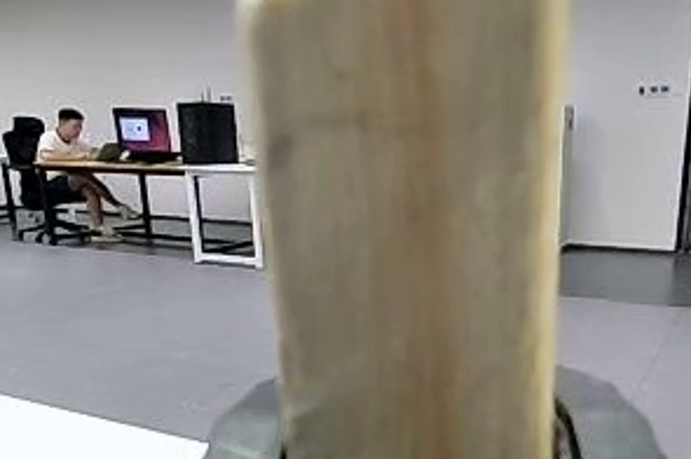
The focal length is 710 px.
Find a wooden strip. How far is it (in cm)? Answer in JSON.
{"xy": [408, 59], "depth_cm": 5.4}
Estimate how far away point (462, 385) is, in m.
0.060
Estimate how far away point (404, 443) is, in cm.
6.2
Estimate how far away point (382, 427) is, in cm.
6.2
